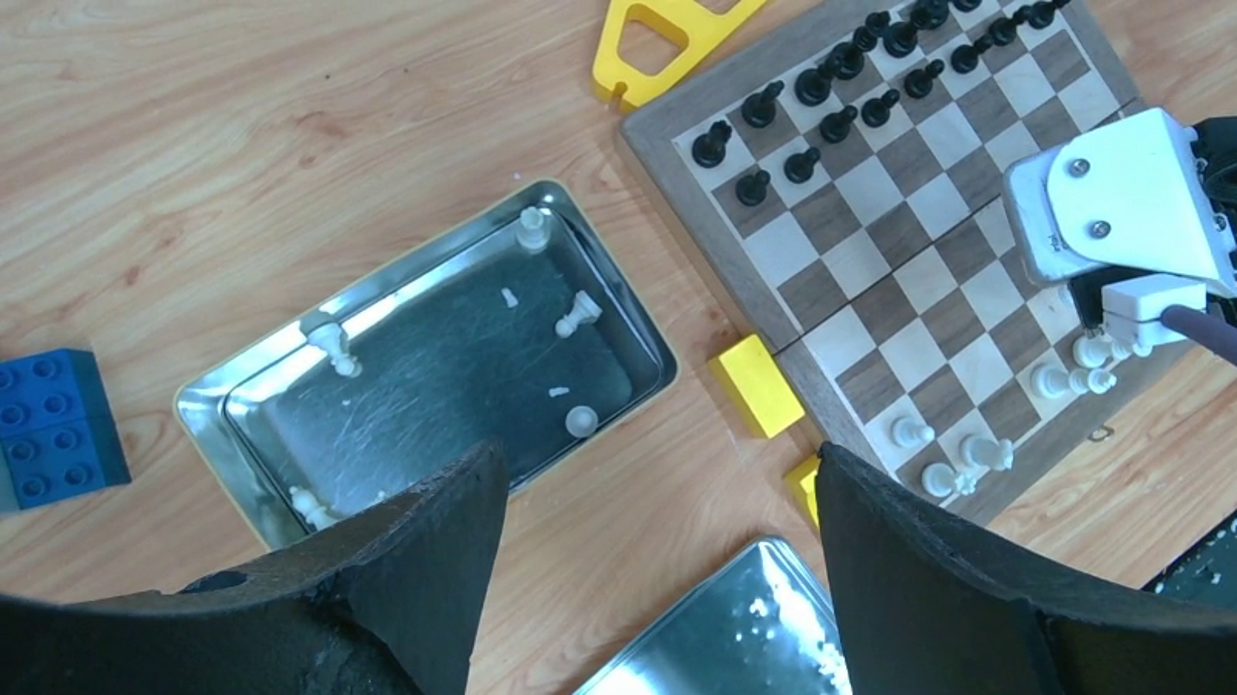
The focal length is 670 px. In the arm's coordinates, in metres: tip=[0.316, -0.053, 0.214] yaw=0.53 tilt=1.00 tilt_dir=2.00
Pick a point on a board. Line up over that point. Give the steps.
Board: pixel (902, 317)
Going straight down, the gripper lands at: (599, 450)
Error right in the image ~ 0.160 m
Error up in the image ~ 0.073 m
Image right, in the arm's axes = (cos(yaw), sin(yaw)) = (cos(0.53), sin(0.53)) = (0.863, 0.506)
Image up, in the arm's axes = (-sin(yaw), cos(yaw)) = (-0.506, 0.863)
Move = error right * image right + error up * image up = 0.160 * (0.863, 0.506) + 0.073 * (-0.506, 0.863) = (0.101, 0.144) m
New position = tip + move = (0.316, -0.053) + (0.101, 0.144) = (0.417, 0.091) m
Distance to move = sqrt(0.101**2 + 0.144**2) = 0.176 m
Lined up to begin with (within 0.02 m)? 0.176 >= 0.02, so no
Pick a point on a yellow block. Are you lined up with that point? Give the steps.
Yellow block: pixel (748, 374)
Going straight down, the gripper lands at: (599, 450)
Error right in the image ~ 0.073 m
Error up in the image ~ 0.040 m
Image right, in the arm's axes = (cos(yaw), sin(yaw)) = (cos(0.53), sin(0.53)) = (0.863, 0.506)
Image up, in the arm's axes = (-sin(yaw), cos(yaw)) = (-0.506, 0.863)
Move = error right * image right + error up * image up = 0.073 * (0.863, 0.506) + 0.040 * (-0.506, 0.863) = (0.043, 0.071) m
New position = tip + move = (0.316, -0.053) + (0.043, 0.071) = (0.359, 0.018) m
Distance to move = sqrt(0.043**2 + 0.071**2) = 0.083 m
Lined up (within 0.02 m)? 0.083 >= 0.02, so no
